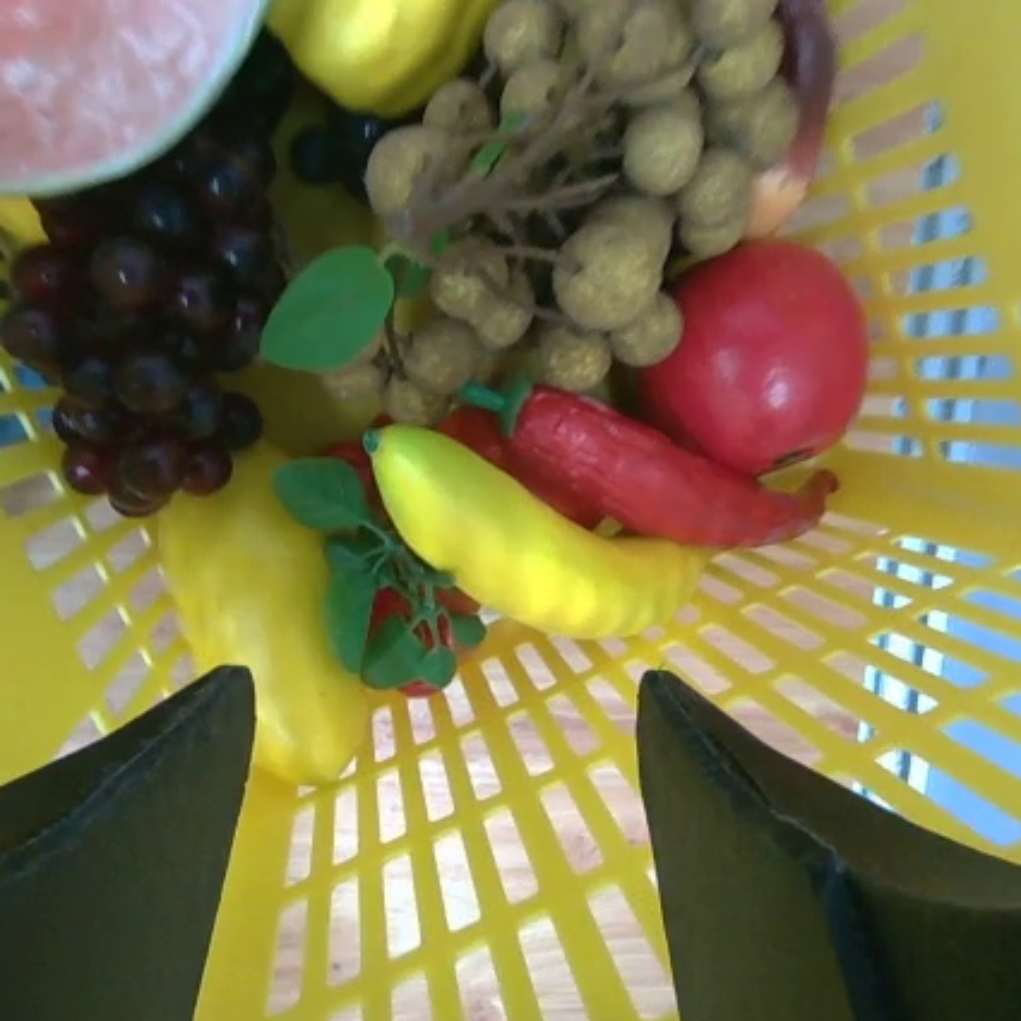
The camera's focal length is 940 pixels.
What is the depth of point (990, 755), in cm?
20.6
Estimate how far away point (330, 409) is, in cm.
30.7
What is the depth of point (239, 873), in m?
0.271
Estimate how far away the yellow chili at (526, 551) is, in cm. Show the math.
Physical size ≈ 3.3 cm
Endpoints: (501, 612), (547, 504)
Size in pixels = √((547 - 501)² + (612 - 504)²) = 117 px
Distance = focal length × physical size / size in pixels = 940 × 3.3 / 117 = 26.5 cm
